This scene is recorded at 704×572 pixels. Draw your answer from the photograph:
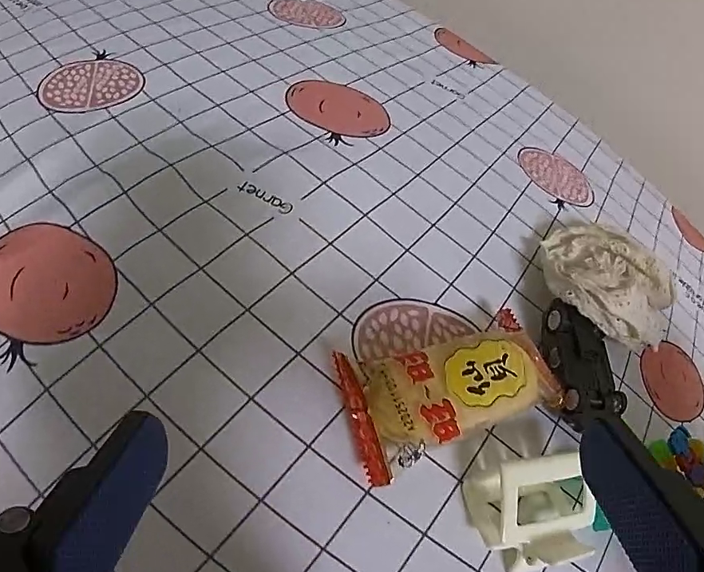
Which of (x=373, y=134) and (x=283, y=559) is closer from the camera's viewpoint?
(x=283, y=559)

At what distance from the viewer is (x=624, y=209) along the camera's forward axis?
36.5 cm

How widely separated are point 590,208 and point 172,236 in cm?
29.8

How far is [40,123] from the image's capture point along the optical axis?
0.228 metres

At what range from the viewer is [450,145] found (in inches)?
12.91

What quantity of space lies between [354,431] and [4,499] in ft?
0.453

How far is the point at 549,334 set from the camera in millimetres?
235

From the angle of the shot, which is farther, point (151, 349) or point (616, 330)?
point (616, 330)

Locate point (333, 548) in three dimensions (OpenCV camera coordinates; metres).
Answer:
(-0.008, 0.097, 0.163)

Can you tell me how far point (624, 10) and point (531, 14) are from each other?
0.094 metres

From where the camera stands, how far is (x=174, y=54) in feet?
0.974

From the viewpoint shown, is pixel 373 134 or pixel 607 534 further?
pixel 373 134

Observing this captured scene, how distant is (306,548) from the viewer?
16.0 centimetres

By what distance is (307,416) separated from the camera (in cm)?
19.0

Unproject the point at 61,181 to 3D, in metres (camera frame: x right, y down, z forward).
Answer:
(-0.147, -0.052, 0.213)

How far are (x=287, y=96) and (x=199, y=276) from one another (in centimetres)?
15.4

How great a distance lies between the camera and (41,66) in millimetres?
253

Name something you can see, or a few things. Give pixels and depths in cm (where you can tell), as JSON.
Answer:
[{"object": "worktop", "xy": [214, 175], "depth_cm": 24.5}, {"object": "crumpled cream lace cloth", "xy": [609, 279]}, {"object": "black toy car", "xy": [581, 363], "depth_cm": 21.9}]
